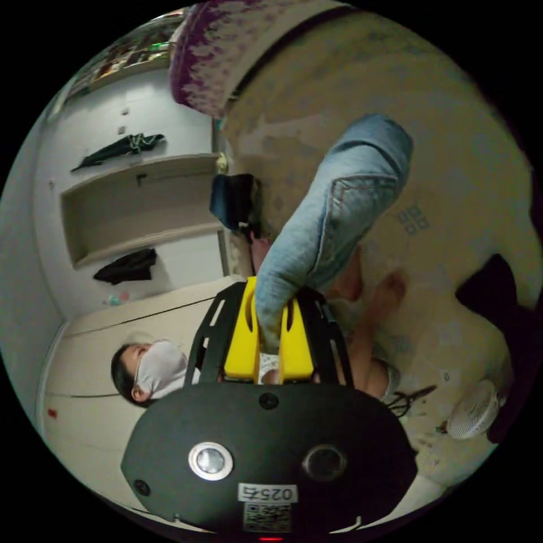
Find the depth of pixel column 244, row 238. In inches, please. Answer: 34.4 inches
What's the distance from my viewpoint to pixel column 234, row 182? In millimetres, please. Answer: 707 millimetres
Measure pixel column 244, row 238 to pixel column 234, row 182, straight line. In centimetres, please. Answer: 31.0 centimetres
